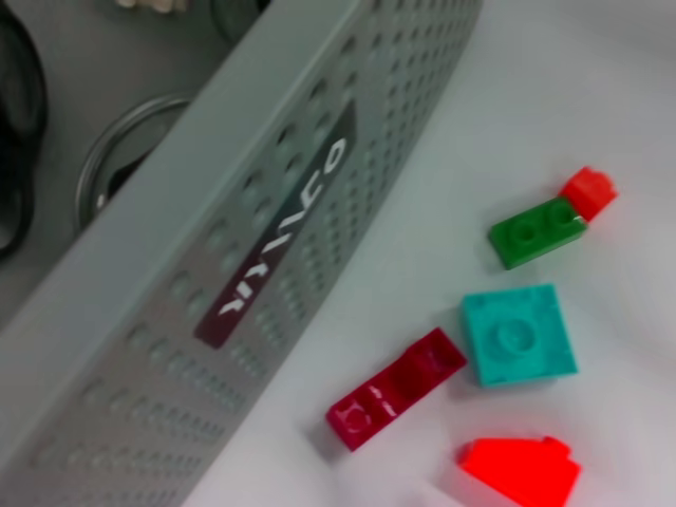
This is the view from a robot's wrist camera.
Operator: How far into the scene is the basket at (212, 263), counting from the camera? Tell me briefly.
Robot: About 10.7 centimetres from the camera.
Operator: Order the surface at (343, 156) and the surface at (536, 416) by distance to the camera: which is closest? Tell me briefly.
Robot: The surface at (343, 156), by the look of it.
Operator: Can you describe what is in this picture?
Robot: A grey container with rows of small holes and a dark label on its side runs diagonally across the left of the picture, with a few items inside it. To its right, several small toy bricks in red, dark red, green and turquoise lie on a white surface.
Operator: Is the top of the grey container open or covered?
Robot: It is open, and some things inside it can be seen.
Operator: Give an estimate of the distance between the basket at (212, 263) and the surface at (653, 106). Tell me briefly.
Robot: Around 21.9 centimetres.
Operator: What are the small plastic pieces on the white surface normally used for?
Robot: They are toy bricks, normally used for building things by joining them together.
